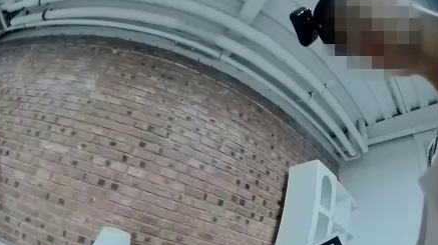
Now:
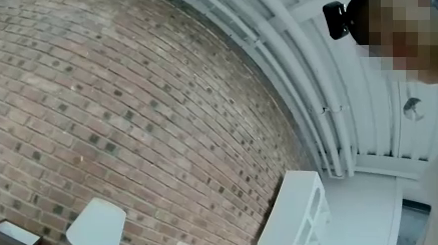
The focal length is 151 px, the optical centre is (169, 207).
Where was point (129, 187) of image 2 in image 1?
[134, 215]
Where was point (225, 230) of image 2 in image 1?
[234, 240]
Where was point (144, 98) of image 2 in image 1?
[134, 142]
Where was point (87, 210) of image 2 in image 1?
[100, 237]
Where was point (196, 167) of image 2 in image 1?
[190, 187]
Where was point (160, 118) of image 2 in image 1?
[150, 154]
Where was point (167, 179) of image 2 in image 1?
[165, 203]
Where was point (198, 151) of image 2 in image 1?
[189, 173]
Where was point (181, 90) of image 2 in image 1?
[163, 126]
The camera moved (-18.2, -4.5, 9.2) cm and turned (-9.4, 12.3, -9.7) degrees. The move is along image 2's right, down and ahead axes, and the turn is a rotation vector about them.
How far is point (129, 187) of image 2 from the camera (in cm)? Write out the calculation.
Same point in image 1: (134, 215)
Lens distortion: small
With the camera's turn undone = (134, 215) rotated by (9.4, -12.3, 9.7) degrees = (98, 180)
Disparity in x = 98 - 129 = -31 px
Pixels from centre = 98 - 169 = -71 px
Depth = (focal length · move right - pixels from centre · move ahead) / disparity = (151 · (-18.2) - (-71) · 9.2) / (-31) = (-2748.2 - (-653.2)) / (-31) = -2095 / (-31) = 67.6 cm
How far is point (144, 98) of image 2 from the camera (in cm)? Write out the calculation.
Same point in image 1: (134, 142)
Lens distortion: too large to triangulate
Depth ≈ 62.5 cm
